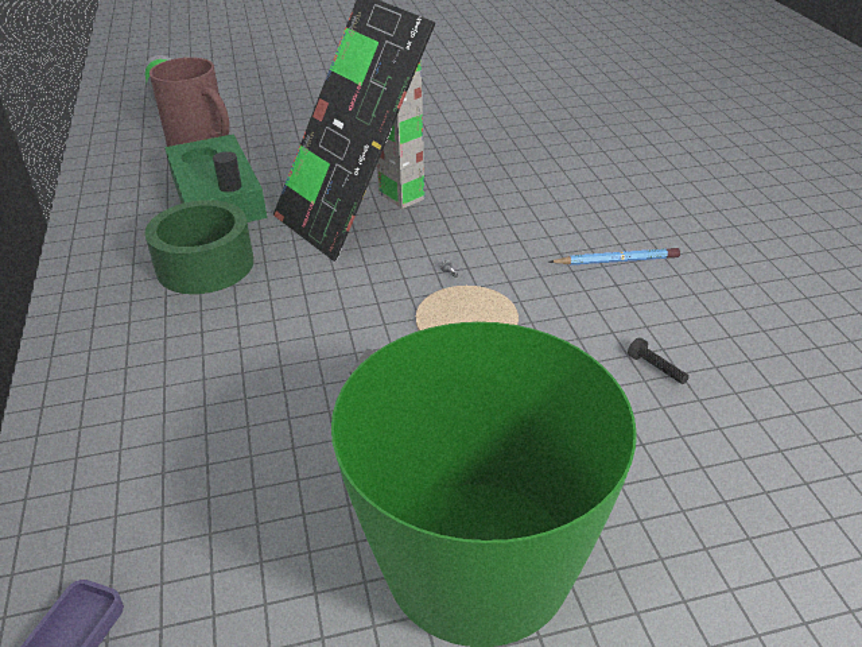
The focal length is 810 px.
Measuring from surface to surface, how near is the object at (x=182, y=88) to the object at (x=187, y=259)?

18 centimetres

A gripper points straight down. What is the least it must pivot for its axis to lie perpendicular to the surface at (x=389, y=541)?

82 deg

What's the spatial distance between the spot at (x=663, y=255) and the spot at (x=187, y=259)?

47 centimetres

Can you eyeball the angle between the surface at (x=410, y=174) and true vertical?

0 deg

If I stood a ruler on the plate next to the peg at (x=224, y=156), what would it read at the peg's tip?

4 centimetres

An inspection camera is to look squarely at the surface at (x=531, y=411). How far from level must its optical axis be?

10 deg

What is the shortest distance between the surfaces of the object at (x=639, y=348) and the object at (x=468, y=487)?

17 centimetres

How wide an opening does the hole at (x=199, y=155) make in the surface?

4 centimetres

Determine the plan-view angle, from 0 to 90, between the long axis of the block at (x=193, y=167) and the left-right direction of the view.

67 deg

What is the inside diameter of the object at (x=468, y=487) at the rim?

17 centimetres

